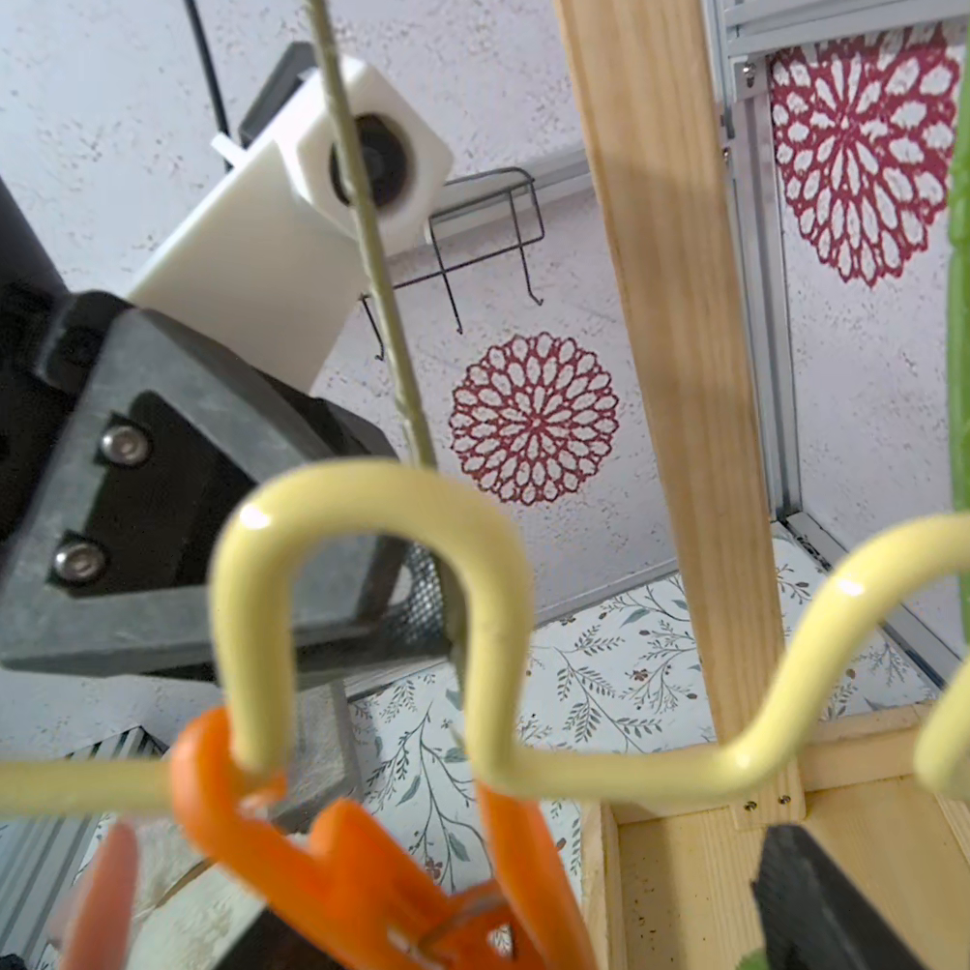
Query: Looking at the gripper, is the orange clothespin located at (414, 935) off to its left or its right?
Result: Left
